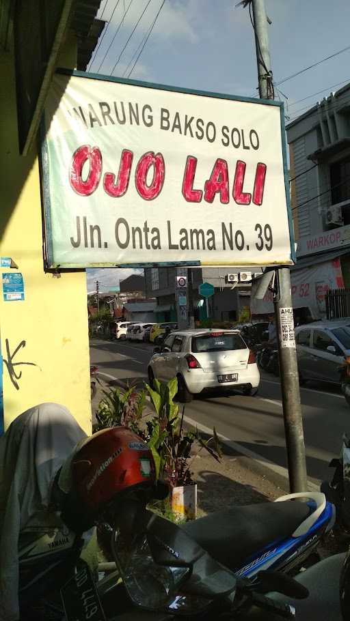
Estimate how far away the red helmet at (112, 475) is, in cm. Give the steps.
Edges: (71, 489), (148, 447)
Actual span ≈ 30.4 cm
Apparent span = √((148 - 71)² + (489 - 447)²) = 88 px
Focal length ≈ 500 px
Depth = focal length · actual span / apparent span = 500 · 30.4 / 88 = 172.7 cm
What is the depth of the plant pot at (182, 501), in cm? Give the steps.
Edges: (187, 485), (186, 519)
Actual span ≈ 28.2 cm
Apparent span = √((187 - 186)² + (519 - 485)²) = 34 px
Depth = focal length · actual span / apparent span = 500 · 28.2 / 34 = 414.7 cm
